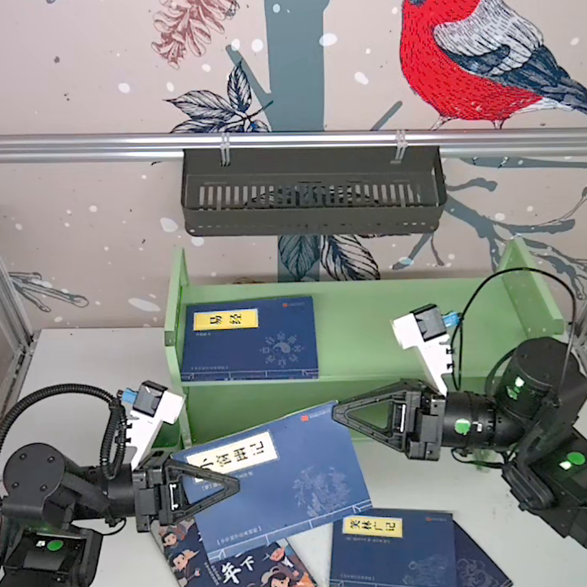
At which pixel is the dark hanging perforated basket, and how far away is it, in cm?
(257, 190), 107.7 cm
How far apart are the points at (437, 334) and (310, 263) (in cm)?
61.5
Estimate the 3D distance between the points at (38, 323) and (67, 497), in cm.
77.6
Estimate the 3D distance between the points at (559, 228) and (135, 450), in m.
0.896
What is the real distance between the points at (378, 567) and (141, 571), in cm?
36.0
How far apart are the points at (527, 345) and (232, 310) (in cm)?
42.9
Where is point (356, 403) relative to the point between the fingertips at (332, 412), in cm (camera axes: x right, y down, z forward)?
2.3, -1.0, -1.1
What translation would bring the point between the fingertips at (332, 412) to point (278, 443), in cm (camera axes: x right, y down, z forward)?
-5.6, 3.3, 0.8
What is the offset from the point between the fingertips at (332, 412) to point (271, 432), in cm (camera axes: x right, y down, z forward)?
-6.3, 2.1, 0.8
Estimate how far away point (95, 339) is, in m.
1.232
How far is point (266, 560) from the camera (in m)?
0.887
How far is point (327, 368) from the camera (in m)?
0.801
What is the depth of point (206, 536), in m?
0.628
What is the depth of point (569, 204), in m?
1.057
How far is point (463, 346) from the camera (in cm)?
62.1
